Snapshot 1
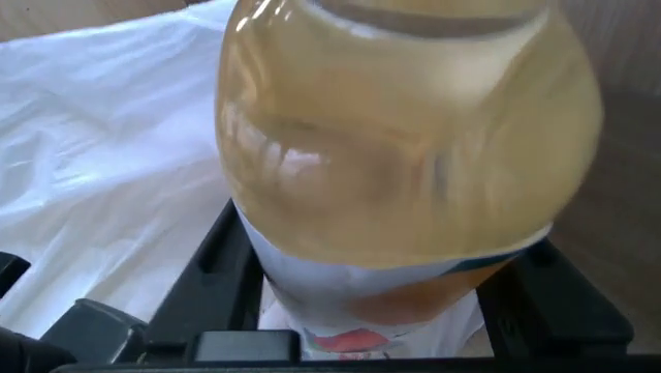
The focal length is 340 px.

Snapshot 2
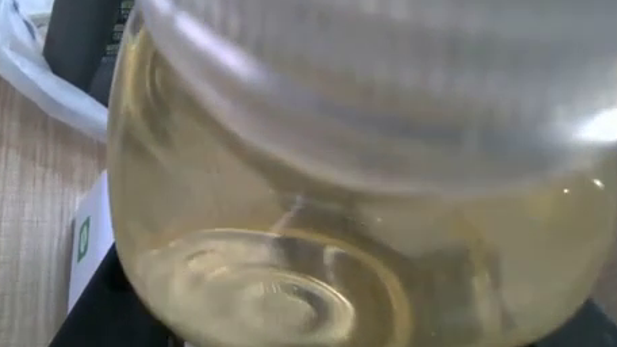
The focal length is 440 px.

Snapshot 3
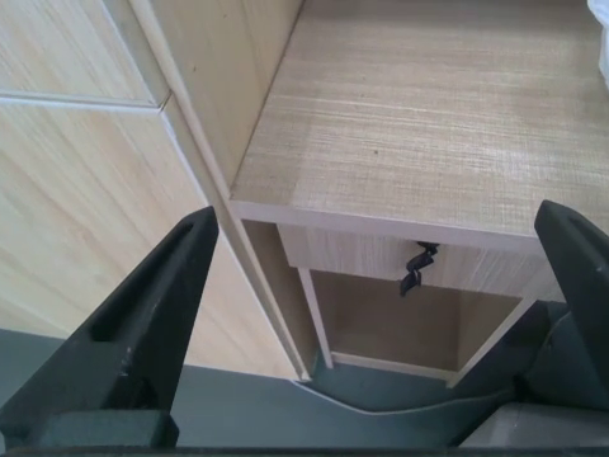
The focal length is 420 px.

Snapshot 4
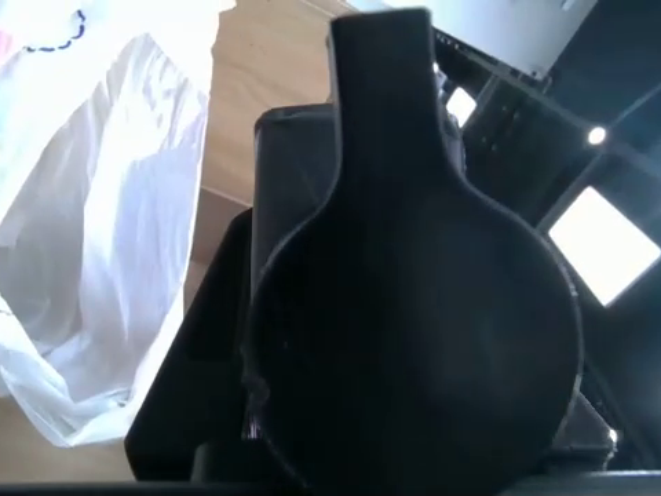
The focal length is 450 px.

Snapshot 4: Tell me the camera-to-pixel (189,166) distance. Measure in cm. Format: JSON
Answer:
{"result_cm": 43.2}
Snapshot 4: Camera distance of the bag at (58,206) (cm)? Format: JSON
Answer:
{"result_cm": 37.8}
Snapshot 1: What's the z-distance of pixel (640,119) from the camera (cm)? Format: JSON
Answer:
{"result_cm": 20.6}
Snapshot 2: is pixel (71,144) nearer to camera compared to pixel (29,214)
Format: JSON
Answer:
{"result": false}
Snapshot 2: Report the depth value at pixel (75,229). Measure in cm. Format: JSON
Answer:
{"result_cm": 19.8}
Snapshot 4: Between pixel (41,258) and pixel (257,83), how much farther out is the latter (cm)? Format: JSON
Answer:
{"result_cm": 29.5}
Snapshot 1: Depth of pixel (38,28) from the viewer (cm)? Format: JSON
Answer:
{"result_cm": 39.7}
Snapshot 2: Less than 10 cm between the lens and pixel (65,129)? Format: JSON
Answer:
{"result": false}
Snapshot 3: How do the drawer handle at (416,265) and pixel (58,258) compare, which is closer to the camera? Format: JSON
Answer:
{"result": "drawer handle at (416,265)"}
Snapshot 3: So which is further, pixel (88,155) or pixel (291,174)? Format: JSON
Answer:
{"result": "pixel (291,174)"}
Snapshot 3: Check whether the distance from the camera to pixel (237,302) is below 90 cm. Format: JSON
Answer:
{"result": true}
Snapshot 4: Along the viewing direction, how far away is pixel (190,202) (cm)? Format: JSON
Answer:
{"result_cm": 42.7}
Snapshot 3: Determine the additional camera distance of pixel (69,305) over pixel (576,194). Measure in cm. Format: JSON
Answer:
{"result_cm": 31.5}
